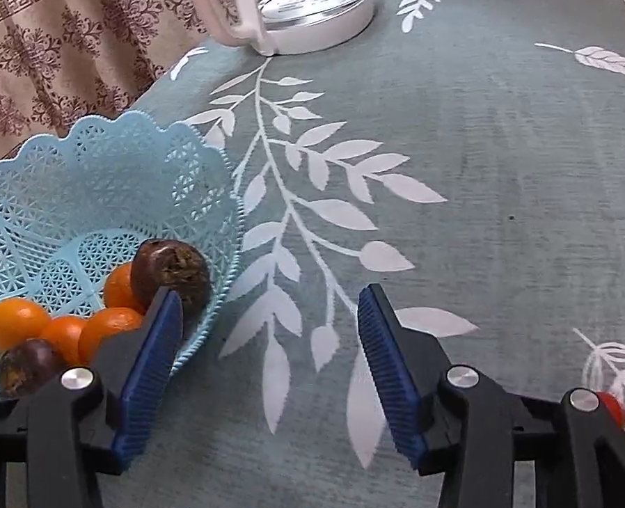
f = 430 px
Taking 41 cm as the threshold, is pixel (x=2, y=44) beyond it from the camera?
A) No B) Yes
-> B) Yes
Depth of pixel (x=265, y=32) from the viewer?
A) 38.2 cm B) 17.7 cm
-> A) 38.2 cm
How much larger is the depth of pixel (x=468, y=222) than that of pixel (x=442, y=455)?
A) 14.9 cm B) 10.2 cm
-> A) 14.9 cm
Need depth of pixel (x=550, y=412) from the camera.
A) 11.4 cm B) 7.7 cm C) 16.9 cm D) 25.0 cm
-> B) 7.7 cm
I'm checking: pixel (x=215, y=131) further than 50 cm from the camera?
A) Yes B) No
-> B) No
